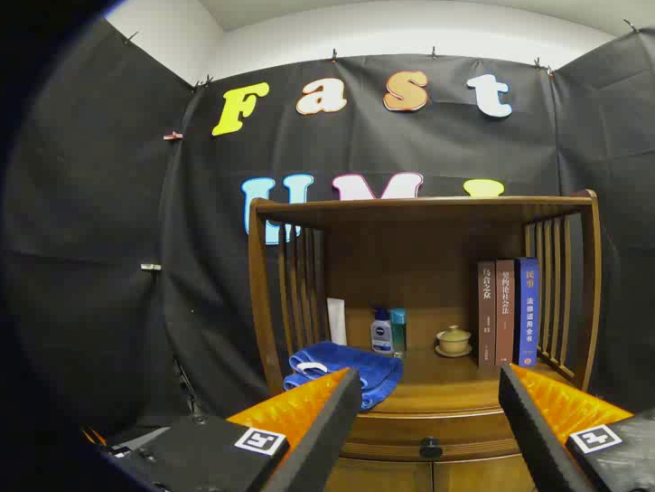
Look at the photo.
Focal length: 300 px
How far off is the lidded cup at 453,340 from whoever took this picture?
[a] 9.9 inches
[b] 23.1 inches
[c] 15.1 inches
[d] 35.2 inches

[b]

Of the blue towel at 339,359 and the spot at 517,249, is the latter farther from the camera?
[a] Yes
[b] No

[a]

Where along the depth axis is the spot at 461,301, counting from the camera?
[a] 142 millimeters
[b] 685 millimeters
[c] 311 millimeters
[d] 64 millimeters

[b]

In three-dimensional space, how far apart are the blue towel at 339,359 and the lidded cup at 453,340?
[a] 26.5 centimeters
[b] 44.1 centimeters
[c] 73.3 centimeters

[a]

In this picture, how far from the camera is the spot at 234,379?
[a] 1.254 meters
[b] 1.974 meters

[a]

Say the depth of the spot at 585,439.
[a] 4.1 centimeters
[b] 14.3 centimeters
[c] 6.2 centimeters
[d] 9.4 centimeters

[a]

